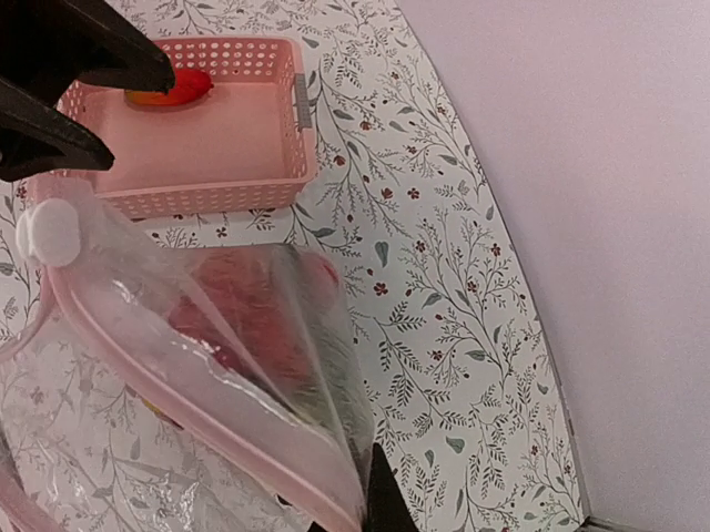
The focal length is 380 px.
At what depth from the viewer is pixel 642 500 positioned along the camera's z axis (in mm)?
380

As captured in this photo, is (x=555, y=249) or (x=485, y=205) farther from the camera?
(x=485, y=205)

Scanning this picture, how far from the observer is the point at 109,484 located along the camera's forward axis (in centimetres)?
28.6

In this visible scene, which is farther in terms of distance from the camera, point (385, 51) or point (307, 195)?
point (385, 51)

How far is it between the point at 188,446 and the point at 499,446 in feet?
1.258

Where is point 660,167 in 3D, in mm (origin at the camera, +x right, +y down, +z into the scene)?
(331, -104, 311)

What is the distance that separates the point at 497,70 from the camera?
18.76 inches

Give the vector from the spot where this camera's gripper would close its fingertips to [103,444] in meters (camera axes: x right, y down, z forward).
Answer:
(-0.261, 0.134, 0.203)

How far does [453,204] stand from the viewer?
514mm

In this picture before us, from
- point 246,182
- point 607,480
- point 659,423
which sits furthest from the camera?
point 607,480

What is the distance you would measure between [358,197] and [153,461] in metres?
0.386

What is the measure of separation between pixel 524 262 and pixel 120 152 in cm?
57.5

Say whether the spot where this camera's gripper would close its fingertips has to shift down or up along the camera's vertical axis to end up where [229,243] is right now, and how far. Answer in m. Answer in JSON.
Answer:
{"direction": "up", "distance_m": 0.074}

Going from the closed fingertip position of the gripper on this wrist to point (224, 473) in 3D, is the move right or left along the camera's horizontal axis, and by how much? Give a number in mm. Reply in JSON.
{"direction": "left", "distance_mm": 137}

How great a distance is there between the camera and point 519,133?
482mm

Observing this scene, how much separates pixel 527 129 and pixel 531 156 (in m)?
0.039

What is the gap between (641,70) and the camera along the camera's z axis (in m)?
0.291

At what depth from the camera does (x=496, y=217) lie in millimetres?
536

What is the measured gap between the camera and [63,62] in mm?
105

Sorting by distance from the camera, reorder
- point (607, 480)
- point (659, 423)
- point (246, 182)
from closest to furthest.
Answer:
1. point (246, 182)
2. point (659, 423)
3. point (607, 480)

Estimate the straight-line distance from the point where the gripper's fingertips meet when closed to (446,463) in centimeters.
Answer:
38.8

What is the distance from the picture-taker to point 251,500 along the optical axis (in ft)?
1.088

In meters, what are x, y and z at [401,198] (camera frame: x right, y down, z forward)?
(0.058, -0.084, 0.487)

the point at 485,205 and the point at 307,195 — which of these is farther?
the point at 485,205

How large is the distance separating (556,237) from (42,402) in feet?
2.170

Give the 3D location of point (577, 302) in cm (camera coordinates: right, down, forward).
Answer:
(30.8, 5.4, 46.4)

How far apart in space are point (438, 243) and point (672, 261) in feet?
0.981
